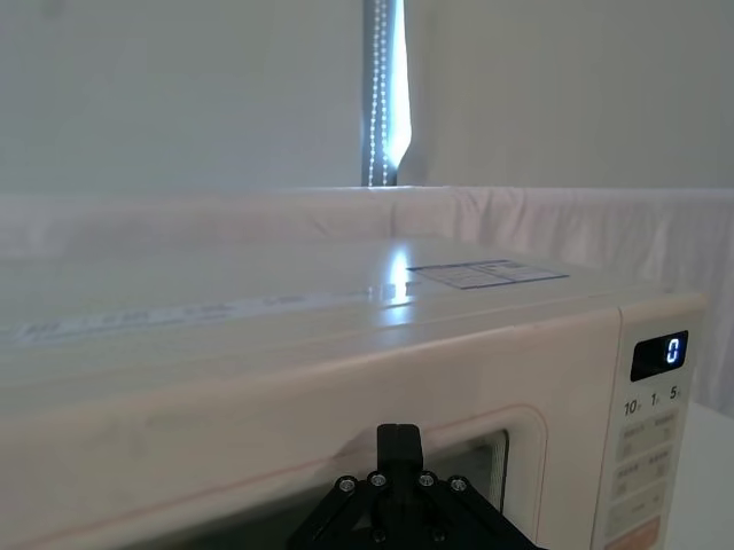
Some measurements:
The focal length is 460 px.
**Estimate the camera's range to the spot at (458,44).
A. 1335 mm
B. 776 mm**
B

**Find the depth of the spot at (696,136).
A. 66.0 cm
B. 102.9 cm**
B

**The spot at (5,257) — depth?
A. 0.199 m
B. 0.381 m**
B

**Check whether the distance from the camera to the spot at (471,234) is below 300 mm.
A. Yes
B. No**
B

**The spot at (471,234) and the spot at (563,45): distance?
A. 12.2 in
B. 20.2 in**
B

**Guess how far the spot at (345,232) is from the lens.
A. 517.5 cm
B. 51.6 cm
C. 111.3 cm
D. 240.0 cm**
B

